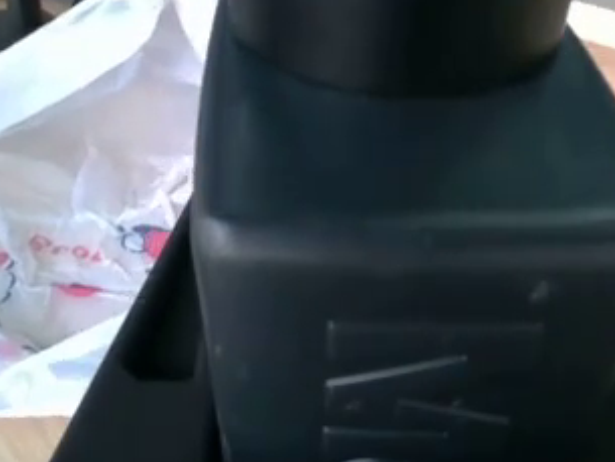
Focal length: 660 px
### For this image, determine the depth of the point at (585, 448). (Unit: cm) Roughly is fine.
7 centimetres.

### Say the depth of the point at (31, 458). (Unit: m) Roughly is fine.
0.26 metres.

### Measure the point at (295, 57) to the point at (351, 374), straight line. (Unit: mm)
29 millimetres.

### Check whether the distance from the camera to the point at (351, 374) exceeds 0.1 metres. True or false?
False.

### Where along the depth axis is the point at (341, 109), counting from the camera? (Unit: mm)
58 millimetres.

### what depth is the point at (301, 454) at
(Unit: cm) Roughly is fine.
7 centimetres.

